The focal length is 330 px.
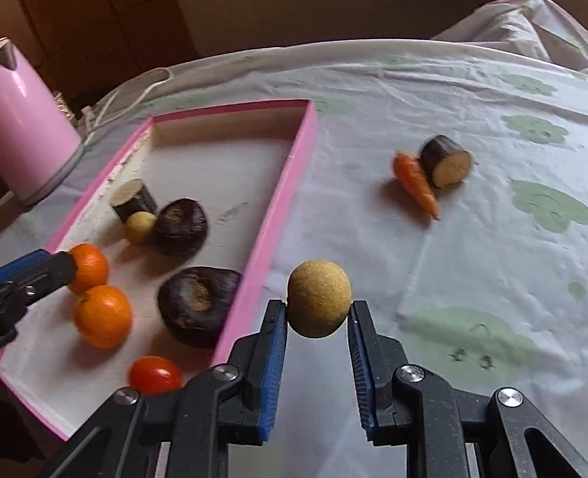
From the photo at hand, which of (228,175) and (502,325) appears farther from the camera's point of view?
(228,175)

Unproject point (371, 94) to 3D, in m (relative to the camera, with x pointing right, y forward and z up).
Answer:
(0.078, 0.309, 0.149)

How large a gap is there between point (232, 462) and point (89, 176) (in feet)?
1.207

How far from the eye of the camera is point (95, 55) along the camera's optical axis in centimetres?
104.9

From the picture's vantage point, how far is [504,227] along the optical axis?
17.9 centimetres

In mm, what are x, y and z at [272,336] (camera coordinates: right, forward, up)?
(-7, 99, -30)

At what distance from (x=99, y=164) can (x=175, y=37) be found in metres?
1.462

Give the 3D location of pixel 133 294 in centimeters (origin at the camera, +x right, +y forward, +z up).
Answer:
(-11.2, 20.9, -4.0)

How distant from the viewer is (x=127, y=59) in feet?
3.961

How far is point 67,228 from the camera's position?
9.33 inches

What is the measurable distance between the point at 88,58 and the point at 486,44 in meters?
1.398

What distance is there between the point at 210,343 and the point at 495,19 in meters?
0.746

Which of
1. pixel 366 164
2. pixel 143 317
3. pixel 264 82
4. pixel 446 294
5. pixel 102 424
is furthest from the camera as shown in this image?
pixel 264 82

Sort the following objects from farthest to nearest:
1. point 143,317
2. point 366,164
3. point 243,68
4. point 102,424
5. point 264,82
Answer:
point 243,68 > point 264,82 > point 366,164 > point 143,317 > point 102,424

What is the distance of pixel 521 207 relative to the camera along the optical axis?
18.4cm

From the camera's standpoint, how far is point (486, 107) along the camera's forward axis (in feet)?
0.847

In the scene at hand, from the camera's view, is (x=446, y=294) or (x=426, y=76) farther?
(x=426, y=76)

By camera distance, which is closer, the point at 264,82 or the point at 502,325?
the point at 502,325

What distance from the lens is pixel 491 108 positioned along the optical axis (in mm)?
255

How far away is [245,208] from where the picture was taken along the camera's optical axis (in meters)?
0.238

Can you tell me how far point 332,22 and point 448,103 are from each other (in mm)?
1127

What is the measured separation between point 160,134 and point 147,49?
4.443 feet

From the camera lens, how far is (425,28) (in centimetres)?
95.9
